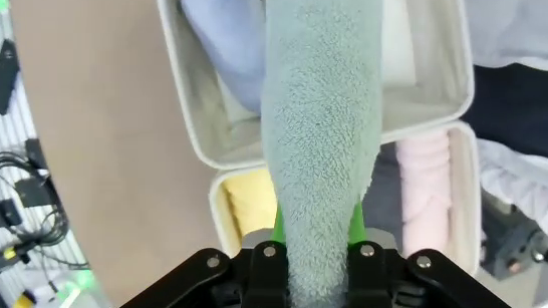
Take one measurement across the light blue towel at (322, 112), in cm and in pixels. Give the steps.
Real size ~ 4.4 cm
Edge pixels: (263, 112), (380, 113)
Apparent size = sqrt((380 - 263)**2 + (113 - 112)**2) = 117 px
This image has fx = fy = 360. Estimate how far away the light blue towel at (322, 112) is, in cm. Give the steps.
Distance from the camera = focal length * real size / apparent size = 360 * 4.4 / 117 = 13.5 cm
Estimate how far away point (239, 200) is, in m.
0.396
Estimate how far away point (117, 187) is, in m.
0.480
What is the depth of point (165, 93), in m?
0.456
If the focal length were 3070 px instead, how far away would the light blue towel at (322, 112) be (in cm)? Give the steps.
Distance from the camera = focal length * real size / apparent size = 3070 * 4.4 / 117 = 115.5 cm
